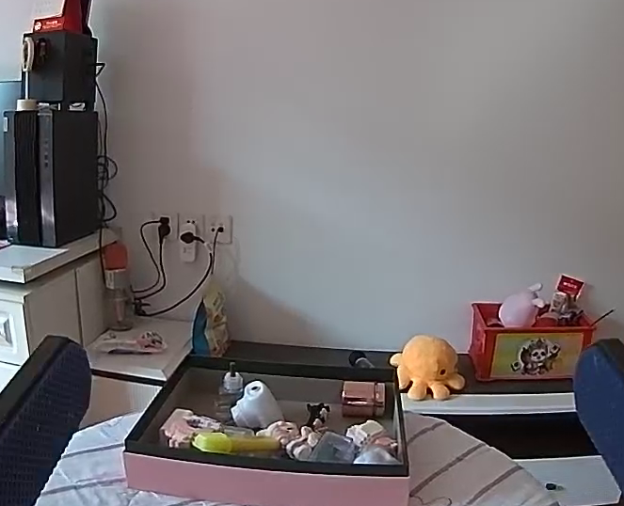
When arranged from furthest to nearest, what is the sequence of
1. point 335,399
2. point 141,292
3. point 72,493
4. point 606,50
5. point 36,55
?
point 141,292 → point 606,50 → point 36,55 → point 335,399 → point 72,493

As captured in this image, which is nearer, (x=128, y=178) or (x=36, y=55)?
(x=36, y=55)

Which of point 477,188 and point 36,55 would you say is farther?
point 477,188

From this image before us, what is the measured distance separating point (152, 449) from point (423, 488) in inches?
10.70

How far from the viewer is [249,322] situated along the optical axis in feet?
5.743

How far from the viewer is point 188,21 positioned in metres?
1.603

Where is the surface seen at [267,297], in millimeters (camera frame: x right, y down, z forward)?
(-132, 134, 1730)

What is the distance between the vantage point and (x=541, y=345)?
4.795 ft

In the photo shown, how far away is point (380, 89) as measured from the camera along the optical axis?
158.5 centimetres

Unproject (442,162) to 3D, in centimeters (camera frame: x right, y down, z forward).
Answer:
(37.1, -25.3, 160.4)

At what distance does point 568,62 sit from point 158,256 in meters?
1.356

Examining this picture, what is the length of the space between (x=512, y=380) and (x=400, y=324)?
38.0 centimetres

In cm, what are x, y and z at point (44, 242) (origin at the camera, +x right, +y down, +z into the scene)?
(-71.3, -1.4, 143.9)

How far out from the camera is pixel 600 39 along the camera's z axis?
4.875ft

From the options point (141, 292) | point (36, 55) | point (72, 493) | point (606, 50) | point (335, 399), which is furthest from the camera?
point (141, 292)

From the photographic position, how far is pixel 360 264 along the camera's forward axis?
1.682 meters

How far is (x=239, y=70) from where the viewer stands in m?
1.615

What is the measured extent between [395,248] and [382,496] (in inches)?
46.67

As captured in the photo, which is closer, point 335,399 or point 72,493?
point 72,493

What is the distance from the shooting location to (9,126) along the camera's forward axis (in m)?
1.360

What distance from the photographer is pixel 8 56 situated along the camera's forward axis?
1.686 meters

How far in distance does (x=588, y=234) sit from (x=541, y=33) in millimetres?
614

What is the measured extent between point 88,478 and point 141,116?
133.2 cm
